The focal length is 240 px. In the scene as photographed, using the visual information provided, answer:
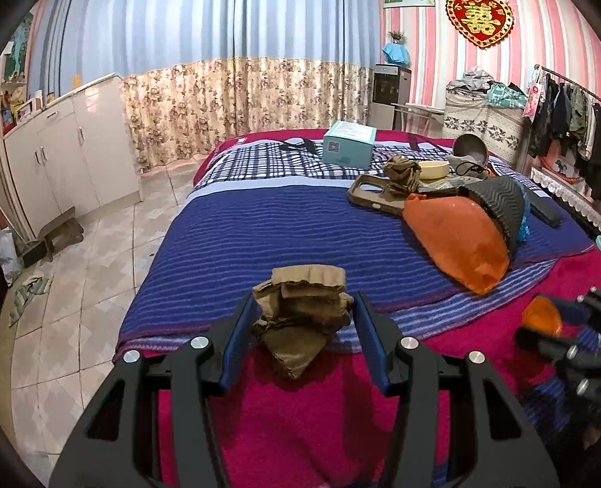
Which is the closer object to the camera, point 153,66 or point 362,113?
point 153,66

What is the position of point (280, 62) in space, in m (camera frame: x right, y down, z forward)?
(-0.211, -1.824, 1.887)

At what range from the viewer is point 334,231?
0.20 m

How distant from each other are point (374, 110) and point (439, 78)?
966 mm

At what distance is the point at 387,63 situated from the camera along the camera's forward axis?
214.7 cm

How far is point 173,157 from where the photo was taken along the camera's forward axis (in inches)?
74.28

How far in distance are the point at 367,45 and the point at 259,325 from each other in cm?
334.3

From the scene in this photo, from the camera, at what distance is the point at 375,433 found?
0.277ft

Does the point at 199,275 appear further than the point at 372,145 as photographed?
No

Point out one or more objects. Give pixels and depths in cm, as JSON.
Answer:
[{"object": "cream bowl", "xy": [432, 169], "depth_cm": 27.8}, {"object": "orange bag liner", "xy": [458, 241], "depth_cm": 15.9}, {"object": "brown tray", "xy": [367, 189], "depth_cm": 28.4}, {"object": "crumpled brown paper wad", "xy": [301, 315], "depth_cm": 10.7}, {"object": "teal box", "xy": [349, 141], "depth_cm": 30.3}, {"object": "tipped black basket", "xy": [497, 203], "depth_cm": 15.5}]

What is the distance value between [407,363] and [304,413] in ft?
0.21

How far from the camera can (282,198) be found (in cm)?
24.3

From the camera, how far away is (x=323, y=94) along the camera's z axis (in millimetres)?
2333

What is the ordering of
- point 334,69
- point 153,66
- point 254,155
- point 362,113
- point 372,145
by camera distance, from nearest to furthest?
1. point 372,145
2. point 254,155
3. point 153,66
4. point 334,69
5. point 362,113

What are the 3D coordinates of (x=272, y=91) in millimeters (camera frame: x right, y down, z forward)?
(-289, -1541, 2056)

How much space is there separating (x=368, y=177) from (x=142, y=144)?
2.13m

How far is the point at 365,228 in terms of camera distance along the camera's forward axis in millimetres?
210

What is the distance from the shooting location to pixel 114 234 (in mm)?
1089
